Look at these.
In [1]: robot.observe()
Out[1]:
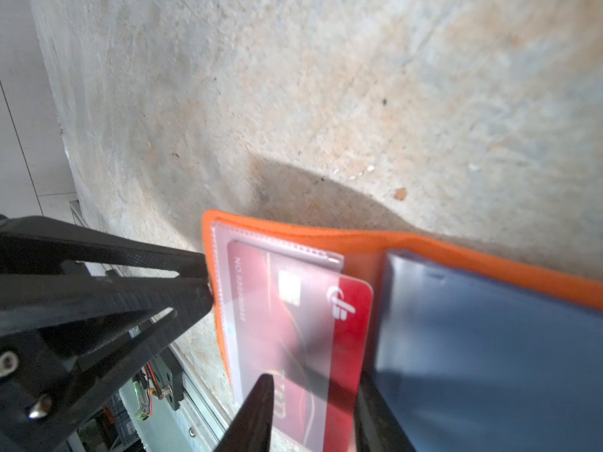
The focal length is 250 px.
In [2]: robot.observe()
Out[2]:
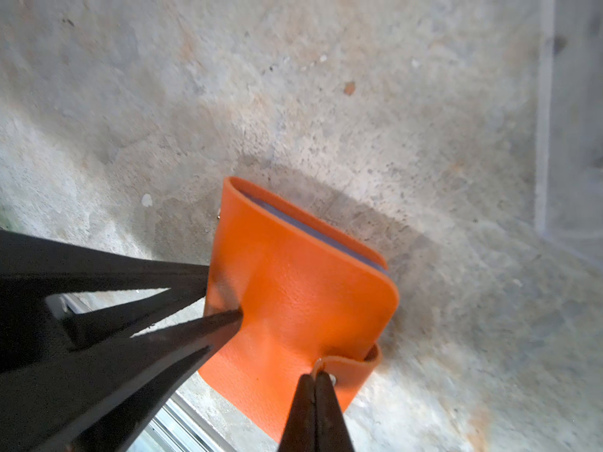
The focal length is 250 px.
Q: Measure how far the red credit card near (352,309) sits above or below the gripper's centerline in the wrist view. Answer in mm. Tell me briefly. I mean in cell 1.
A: Move 38 millimetres up.
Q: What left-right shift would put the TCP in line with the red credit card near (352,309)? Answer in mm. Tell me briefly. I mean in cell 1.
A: Probably 13 millimetres to the right.
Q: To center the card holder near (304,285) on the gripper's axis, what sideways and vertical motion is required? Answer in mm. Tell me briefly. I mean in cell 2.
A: Adjust 1 millimetre to the left and 33 millimetres up.
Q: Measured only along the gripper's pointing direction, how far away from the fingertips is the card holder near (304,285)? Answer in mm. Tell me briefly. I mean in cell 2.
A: 14 millimetres in the pointing direction.
